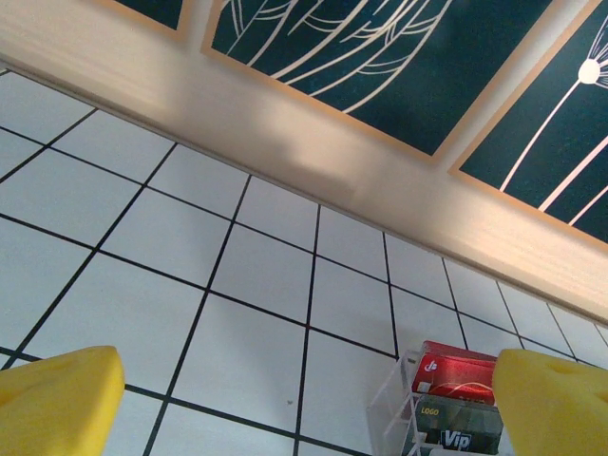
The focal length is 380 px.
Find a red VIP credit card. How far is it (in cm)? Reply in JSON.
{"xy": [454, 372], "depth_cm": 29.8}
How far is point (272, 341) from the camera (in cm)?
32.8
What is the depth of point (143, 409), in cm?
24.9
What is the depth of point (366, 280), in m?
0.440
